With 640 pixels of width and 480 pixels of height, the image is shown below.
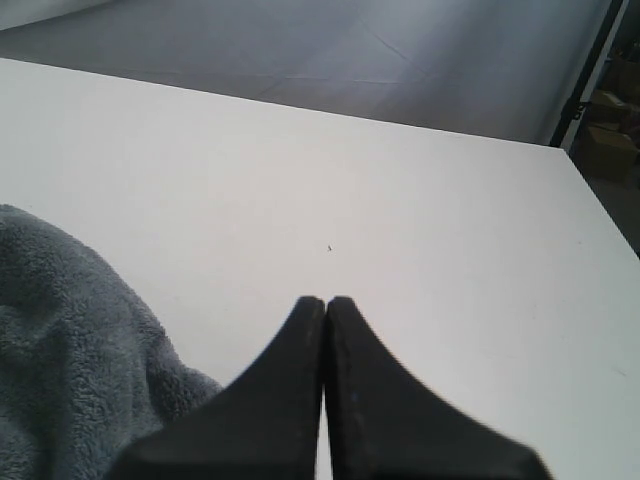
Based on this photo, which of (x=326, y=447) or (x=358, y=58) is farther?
(x=358, y=58)

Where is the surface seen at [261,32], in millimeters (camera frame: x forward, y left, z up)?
(1058, 123, 400)

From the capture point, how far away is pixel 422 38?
104.0cm

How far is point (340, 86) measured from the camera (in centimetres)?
111.5

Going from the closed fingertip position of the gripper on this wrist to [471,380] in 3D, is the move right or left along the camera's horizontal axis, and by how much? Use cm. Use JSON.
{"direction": "right", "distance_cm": 10.0}

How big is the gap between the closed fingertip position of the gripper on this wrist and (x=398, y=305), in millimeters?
268

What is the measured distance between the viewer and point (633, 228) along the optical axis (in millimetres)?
2216

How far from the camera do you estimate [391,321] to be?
1.197 feet

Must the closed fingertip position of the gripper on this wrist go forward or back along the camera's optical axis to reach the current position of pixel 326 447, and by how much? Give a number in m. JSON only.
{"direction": "forward", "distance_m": 0.157}

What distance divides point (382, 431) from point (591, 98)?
3.958 ft

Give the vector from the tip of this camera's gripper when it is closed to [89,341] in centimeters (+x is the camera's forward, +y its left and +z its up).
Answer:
(11.1, 10.8, -2.3)

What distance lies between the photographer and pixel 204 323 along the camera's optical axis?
337 mm

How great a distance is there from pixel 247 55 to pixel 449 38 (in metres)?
0.433

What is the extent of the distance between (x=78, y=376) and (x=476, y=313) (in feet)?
0.927

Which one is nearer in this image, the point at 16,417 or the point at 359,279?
the point at 16,417

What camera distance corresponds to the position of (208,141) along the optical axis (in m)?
0.553

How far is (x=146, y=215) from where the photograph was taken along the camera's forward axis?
1.399 ft

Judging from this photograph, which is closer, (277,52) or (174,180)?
(174,180)

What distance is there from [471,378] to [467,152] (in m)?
0.366

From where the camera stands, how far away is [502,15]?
39.55 inches

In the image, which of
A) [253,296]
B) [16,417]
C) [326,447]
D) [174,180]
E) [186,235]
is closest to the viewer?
[16,417]

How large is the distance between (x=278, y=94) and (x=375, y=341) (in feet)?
3.598

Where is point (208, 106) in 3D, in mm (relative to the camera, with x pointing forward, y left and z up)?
(632, 142, 145)

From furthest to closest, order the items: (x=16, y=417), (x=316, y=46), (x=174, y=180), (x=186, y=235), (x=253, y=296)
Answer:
1. (x=316, y=46)
2. (x=174, y=180)
3. (x=186, y=235)
4. (x=253, y=296)
5. (x=16, y=417)

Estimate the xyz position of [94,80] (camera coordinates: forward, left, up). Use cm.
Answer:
(64.6, 29.2, 18.1)

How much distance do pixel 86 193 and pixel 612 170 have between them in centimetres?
293.7

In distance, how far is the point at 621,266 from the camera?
469mm
